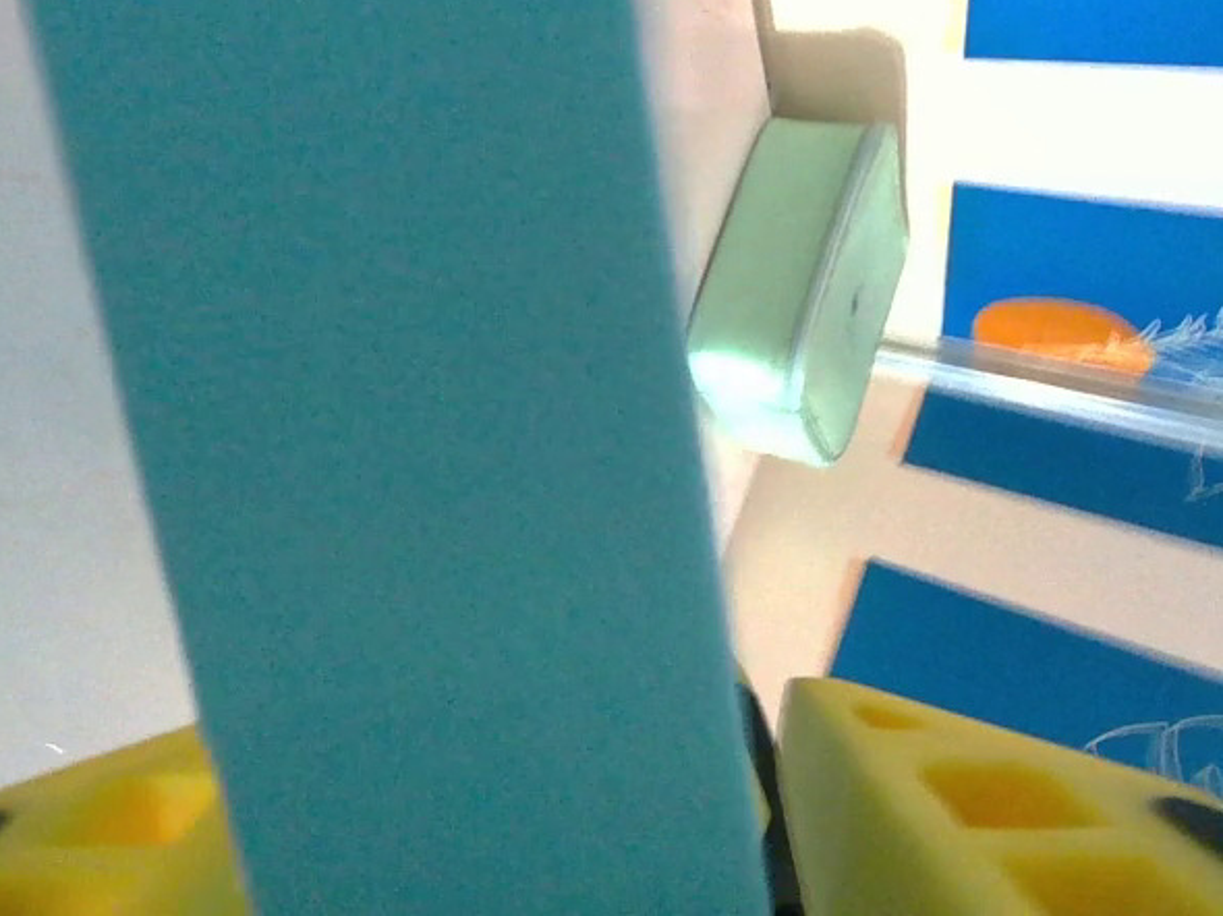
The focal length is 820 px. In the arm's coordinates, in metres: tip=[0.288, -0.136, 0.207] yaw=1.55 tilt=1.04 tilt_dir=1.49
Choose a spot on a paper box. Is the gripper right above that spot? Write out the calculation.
Paper box: pixel (415, 440)
Where the gripper would land: left of the image
Gap right in the image ≈ -0.022 m, after correcting for the viewing angle (in raw pixels, the point is right of the landing spot)
Gap up in the image ≈ 0.049 m
Image right, in the arm's axes = (cos(yaw), sin(yaw)) = (cos(1.55), sin(1.55)) = (0.021, 1.000)
Image up, in the arm's axes = (-sin(yaw), cos(yaw)) = (-1.000, 0.021)
Move = gap right × image right + gap up × image up = -0.022 × (0.021, 1.000) + 0.049 × (-1.000, 0.021) = (-0.049, -0.021) m
New position = tip + move = (0.288, -0.136) + (-0.049, -0.021) = (0.239, -0.157) m
Length of the move = √((-0.049)² + (-0.021)²) = 0.053 m
Lined up (within 0.02 m)? 0.053 ≥ 0.02, so no
